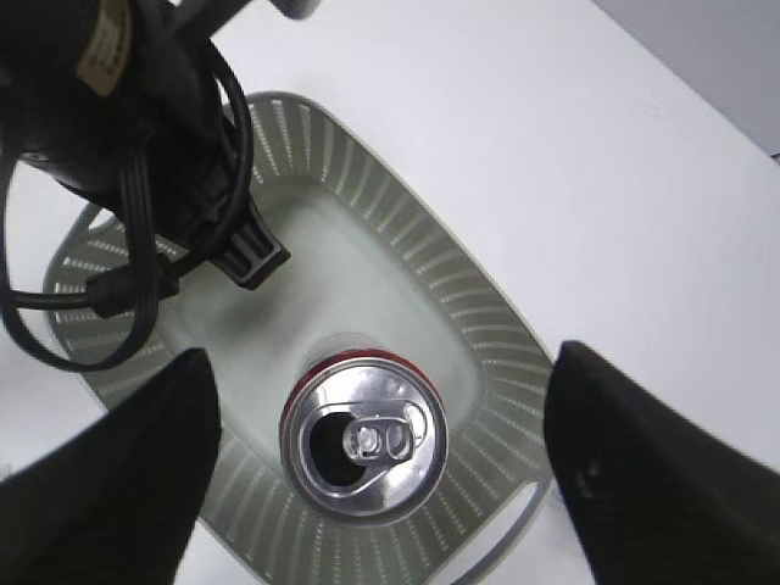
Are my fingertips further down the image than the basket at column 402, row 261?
yes

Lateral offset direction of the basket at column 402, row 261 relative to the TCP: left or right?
right

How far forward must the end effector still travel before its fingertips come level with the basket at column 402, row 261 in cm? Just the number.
23

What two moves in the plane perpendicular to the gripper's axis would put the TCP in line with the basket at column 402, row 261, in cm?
right: 1; down: 7

